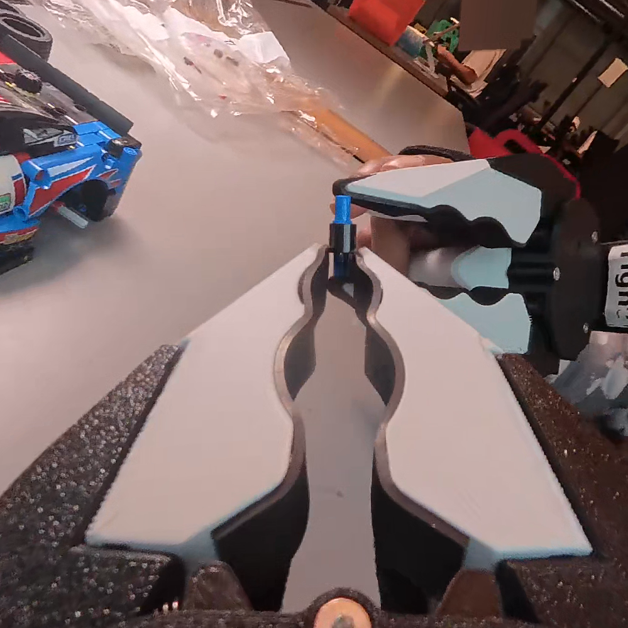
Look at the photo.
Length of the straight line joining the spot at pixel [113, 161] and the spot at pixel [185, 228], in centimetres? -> roughly 8 centimetres
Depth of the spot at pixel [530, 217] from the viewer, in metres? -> roughly 0.20 metres
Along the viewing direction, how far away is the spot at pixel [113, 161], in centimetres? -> roughly 29 centimetres
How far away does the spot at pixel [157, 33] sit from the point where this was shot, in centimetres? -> roughly 52 centimetres
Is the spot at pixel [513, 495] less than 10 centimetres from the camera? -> yes
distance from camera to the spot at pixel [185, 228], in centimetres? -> roughly 36 centimetres
